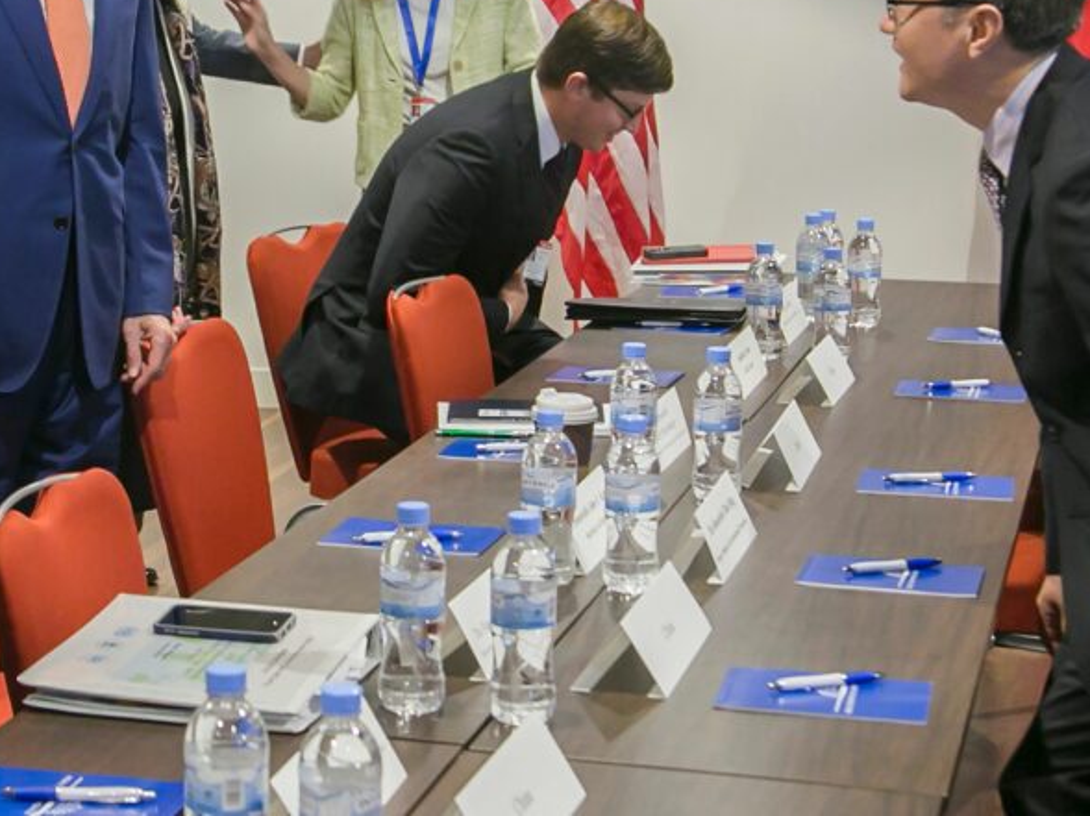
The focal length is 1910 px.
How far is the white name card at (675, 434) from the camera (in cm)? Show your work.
Edges: (677, 388), (664, 470)
True span parallel to the image plane: about 13.3 cm
Span in the image = sqrt((677 - 664)^2 + (470 - 388)^2) = 83 px
Distance = focal length * true span / span in the image = 1910 * 13.3 / 83 = 306.1 cm
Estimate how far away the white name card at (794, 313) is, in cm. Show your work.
Edges: (782, 288), (802, 333)
True span parallel to the image plane: about 10.9 cm
Span in the image = sqrt((802 - 782)^2 + (333 - 288)^2) = 49 px
Distance = focal length * true span / span in the image = 1910 * 10.9 / 49 = 424.9 cm
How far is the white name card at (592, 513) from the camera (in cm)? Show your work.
Edges: (587, 475), (591, 573)
True span parallel to the image plane: about 13.0 cm
Span in the image = sqrt((591 - 587)^2 + (573 - 475)^2) = 98 px
Distance = focal length * true span / span in the image = 1910 * 13.0 / 98 = 253.4 cm
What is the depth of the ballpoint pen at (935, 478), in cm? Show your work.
Edges: (883, 478), (975, 478)
True span parallel to the image plane: about 13.8 cm
Span in the image = 975 - 883 = 92 px
Distance = focal length * true span / span in the image = 1910 * 13.8 / 92 = 286.5 cm
